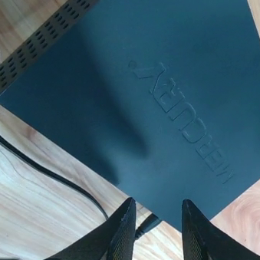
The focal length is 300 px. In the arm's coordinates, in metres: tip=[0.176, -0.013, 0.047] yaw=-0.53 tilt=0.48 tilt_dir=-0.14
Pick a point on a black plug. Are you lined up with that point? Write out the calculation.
Black plug: pixel (146, 224)
Where the gripper would land: (145, 183)
Gap right in the image ≈ 0.003 m
Gap up in the image ≈ -0.049 m
Image right, in the arm's axes = (cos(yaw), sin(yaw)) = (cos(-0.53), sin(-0.53)) = (0.863, -0.506)
Image up, in the arm's axes = (-sin(yaw), cos(yaw)) = (0.506, 0.863)
Move = gap right * image right + gap up * image up = 0.003 * (0.863, -0.506) + (-0.049) * (0.506, 0.863) = (-0.022, -0.044) m
Target = tip + move = (0.176, -0.013) + (-0.022, -0.044) = (0.154, -0.057) m
Distance to move = sqrt((-0.022)^2 + (-0.044)^2) = 0.049 m
Lined up (within 0.02 m)? 0.049 >= 0.02, so no
